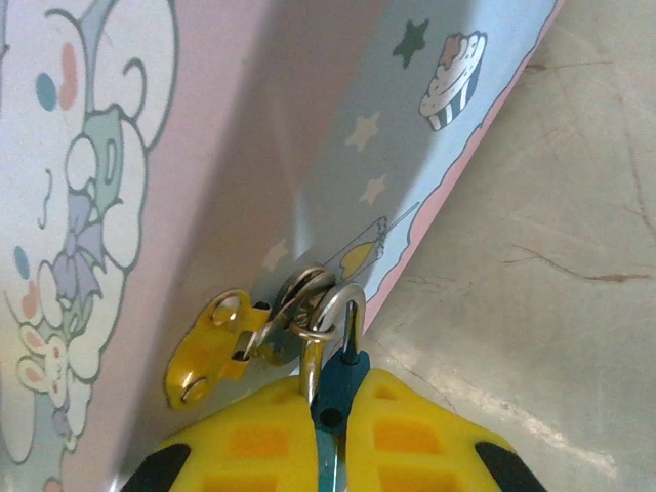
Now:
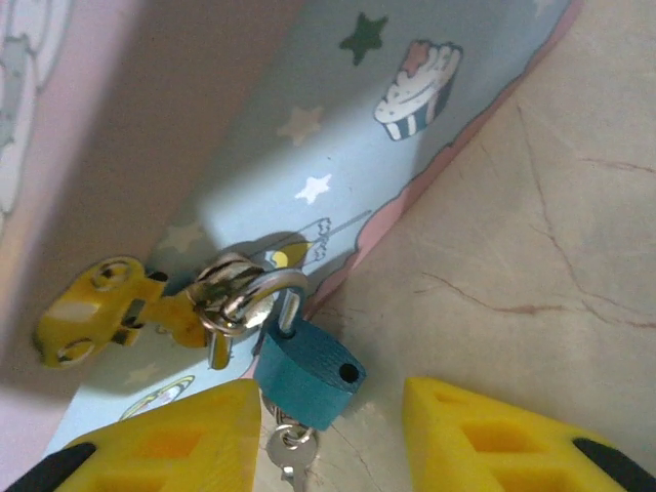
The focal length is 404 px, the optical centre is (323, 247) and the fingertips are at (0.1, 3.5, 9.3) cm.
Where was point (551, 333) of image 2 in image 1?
[636, 297]
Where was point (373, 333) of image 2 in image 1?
[461, 298]
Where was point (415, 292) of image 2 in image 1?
[505, 262]
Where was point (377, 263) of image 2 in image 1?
[463, 237]
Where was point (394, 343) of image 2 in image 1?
[483, 307]
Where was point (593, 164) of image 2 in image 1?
out of view
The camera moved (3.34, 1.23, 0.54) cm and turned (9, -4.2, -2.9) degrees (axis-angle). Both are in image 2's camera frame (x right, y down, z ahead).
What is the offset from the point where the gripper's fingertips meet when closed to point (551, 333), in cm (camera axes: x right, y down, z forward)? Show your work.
Match in image 1: (636, 297)
Lens distortion: small
Without the rotation = (636, 297) rotated by (-9, 4.2, 2.9) degrees = (695, 387)
Disparity in x = 695 - 551 = 144 px
Pixels from centre = 695 - 323 = 372 px
Depth = (focal length * move right - pixels from centre * move ahead) / disparity = (404 * 3.34 - 372 * 0.54) / 144 = (1349.36 - 200.88) / 144 = 1148.48 / 144 = 8.0 cm
Right of the camera = (x - centre x) * depth / focal length = (551 - 323) * 8.0 / 404 = 4.5 cm
Down from the camera = (y - centre y) * depth / focal length = (333 - 247) * 8.0 / 404 = 1.7 cm
Offset = (right, down, depth) - fingertips = (4.5, 1.7, 8.0) - (0.1, 3.5, 9.3) = (4.4, -1.8, -1.3) cm
Is that point where the fingertips would close? no
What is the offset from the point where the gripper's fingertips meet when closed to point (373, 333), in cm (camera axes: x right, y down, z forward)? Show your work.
Match in image 1: (461, 298)
Lens distortion: small
Without the rotation = (461, 298) rotated by (-9, 4.2, 2.9) degrees = (496, 375)
Disparity in x = 496 - 373 = 123 px
Pixels from centre = 496 - 323 = 173 px
Depth = (focal length * move right - pixels from centre * move ahead) / disparity = (404 * 3.34 - 173 * 0.54) / 123 = (1349.36 - 93.42) / 123 = 1255.94 / 123 = 10.2 cm
Right of the camera = (x - centre x) * depth / focal length = (373 - 323) * 10.2 / 404 = 1.3 cm
Down from the camera = (y - centre y) * depth / focal length = (333 - 247) * 10.2 / 404 = 2.2 cm
Offset = (right, down, depth) - fingertips = (1.3, 2.2, 10.2) - (0.1, 3.5, 9.3) = (1.2, -1.3, 0.9) cm
Is that point where the fingertips would close? maybe
